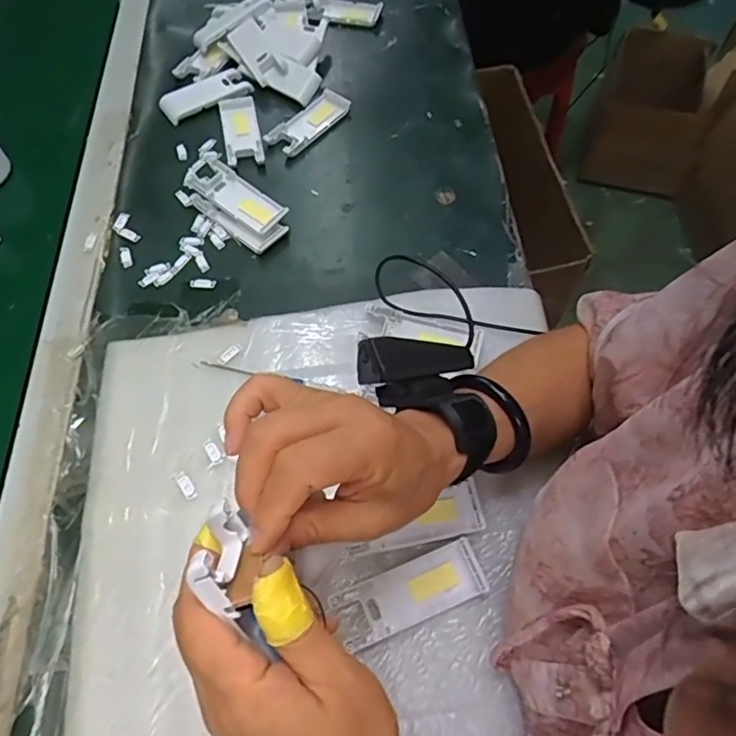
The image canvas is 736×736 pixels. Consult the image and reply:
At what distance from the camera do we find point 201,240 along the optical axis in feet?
1.82

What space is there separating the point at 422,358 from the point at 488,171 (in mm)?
326

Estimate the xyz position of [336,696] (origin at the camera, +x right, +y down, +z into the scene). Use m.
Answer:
(-0.012, 0.129, 0.222)

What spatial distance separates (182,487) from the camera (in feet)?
1.39

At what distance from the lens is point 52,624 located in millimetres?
383

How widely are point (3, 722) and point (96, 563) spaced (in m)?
0.10

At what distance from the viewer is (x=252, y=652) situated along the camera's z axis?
0.23 metres

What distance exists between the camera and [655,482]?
0.27 m

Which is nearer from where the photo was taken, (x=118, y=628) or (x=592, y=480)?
(x=592, y=480)

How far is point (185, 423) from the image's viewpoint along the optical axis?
457 mm

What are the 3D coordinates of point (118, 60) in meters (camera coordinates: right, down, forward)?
(-0.297, -0.366, 0.671)

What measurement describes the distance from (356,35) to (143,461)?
1.922ft

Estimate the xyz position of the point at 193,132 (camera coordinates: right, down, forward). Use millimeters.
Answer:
(-195, -263, 630)

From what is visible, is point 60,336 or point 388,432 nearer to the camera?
point 388,432

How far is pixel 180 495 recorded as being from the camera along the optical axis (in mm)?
420

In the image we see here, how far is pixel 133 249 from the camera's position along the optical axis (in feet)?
1.80

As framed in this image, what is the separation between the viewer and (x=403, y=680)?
373 millimetres

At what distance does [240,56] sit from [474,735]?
70.6cm

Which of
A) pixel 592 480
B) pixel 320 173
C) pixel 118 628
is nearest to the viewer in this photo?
pixel 592 480

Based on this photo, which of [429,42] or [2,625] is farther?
[429,42]

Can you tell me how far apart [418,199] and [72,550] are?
0.44 metres

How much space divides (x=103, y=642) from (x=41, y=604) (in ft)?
0.18

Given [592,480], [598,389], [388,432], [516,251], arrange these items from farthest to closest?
[516,251], [598,389], [592,480], [388,432]
